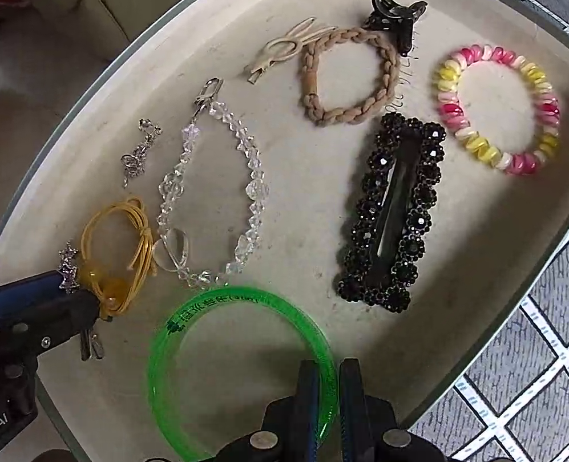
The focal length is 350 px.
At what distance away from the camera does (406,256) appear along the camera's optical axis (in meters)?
0.12

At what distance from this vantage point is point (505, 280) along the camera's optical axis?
0.364 ft

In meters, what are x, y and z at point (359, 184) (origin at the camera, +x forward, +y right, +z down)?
(0.137, 0.030, -0.019)

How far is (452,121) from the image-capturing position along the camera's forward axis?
0.14m

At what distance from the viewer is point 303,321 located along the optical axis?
12.7 centimetres

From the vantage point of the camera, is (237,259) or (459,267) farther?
(237,259)

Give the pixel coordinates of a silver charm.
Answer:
(137, 156)

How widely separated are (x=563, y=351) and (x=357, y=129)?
13.4 centimetres

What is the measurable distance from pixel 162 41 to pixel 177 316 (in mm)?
155

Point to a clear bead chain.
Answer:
(257, 190)

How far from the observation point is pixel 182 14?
17.4 centimetres

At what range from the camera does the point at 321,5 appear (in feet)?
0.59

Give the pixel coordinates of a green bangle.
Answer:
(198, 327)

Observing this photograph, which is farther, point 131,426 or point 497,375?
point 131,426

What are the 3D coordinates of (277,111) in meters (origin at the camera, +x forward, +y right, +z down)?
(0.159, -0.004, -0.056)

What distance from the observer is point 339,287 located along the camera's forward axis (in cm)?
12.8

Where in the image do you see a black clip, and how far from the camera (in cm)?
(391,213), 12.8 cm

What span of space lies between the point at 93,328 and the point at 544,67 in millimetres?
269

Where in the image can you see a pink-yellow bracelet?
[500, 110]

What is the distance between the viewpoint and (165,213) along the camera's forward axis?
15.7 cm

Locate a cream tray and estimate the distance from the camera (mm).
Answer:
[551, 213], 113 mm

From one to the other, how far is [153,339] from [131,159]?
93 mm
